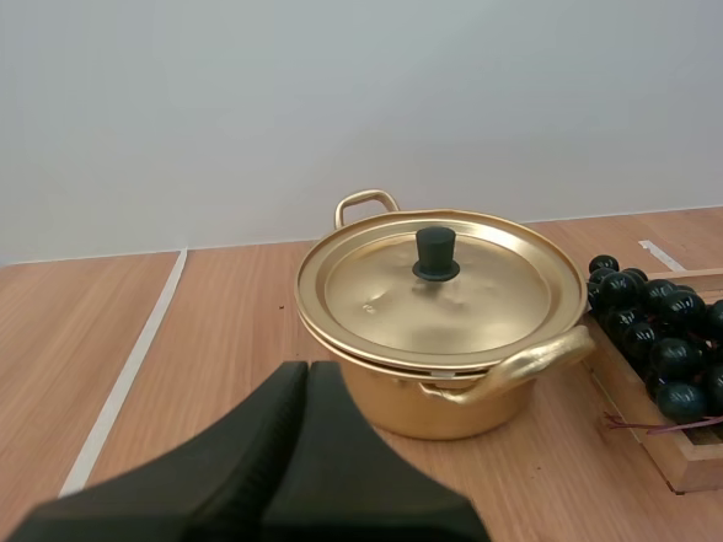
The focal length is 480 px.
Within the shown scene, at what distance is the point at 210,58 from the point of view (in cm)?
39.8

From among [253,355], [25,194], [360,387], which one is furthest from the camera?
[25,194]

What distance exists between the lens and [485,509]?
0.780 ft

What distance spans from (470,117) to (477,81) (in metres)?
0.032

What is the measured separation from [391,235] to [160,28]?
256 millimetres

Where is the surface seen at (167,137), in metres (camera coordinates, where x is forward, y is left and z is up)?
(0.431, 0.177, 0.123)

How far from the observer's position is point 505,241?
0.327 meters

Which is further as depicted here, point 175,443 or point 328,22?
point 328,22

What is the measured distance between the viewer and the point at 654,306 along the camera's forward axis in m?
0.275

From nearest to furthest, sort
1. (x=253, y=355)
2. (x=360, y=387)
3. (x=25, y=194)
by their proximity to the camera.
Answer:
(x=360, y=387) → (x=253, y=355) → (x=25, y=194)

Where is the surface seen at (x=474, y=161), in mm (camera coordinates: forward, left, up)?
(466, -110, 108)

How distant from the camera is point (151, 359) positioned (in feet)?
1.150

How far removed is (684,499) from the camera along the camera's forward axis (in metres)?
0.236

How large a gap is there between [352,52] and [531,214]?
0.247 metres

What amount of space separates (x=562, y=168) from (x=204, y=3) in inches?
14.19

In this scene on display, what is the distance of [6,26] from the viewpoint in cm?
37.3

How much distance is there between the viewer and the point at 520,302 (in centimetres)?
26.5

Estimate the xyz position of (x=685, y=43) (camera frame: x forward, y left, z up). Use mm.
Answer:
(419, -290, 204)

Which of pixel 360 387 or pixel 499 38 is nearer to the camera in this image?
pixel 360 387

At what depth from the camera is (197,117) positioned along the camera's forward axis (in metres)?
0.424

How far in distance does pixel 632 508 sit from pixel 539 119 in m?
0.338

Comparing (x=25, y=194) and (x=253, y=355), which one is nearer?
(x=253, y=355)

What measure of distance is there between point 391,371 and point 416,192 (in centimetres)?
28.4
